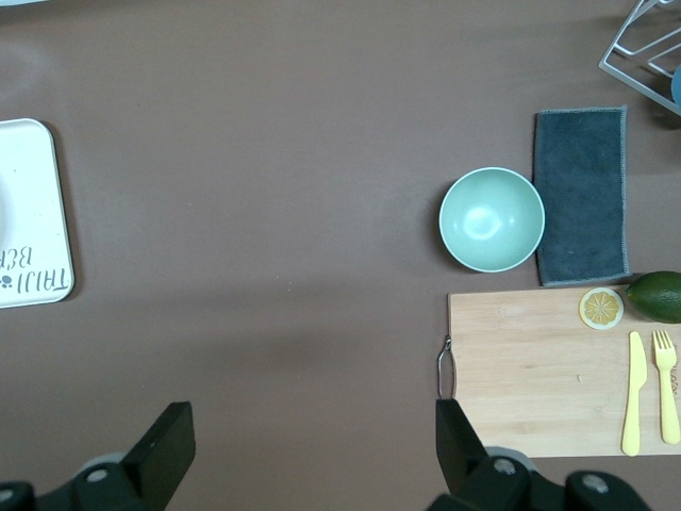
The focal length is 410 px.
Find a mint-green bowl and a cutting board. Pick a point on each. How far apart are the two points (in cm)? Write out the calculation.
Mint-green bowl: at (493, 208), depth ≈ 55.6 cm
Cutting board: at (545, 377), depth ≈ 56.4 cm
Offset in the image plane ≈ 24.4 cm
Depth offset = 56.4 - 55.6 = 0.8 cm
Distance = sqrt(offset in the image plane^2 + depth offset^2) = sqrt(24.4^2 + 0.8^2) = 24.4 cm
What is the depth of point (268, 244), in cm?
58.3
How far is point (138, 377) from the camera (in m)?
0.598
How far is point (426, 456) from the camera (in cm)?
58.8
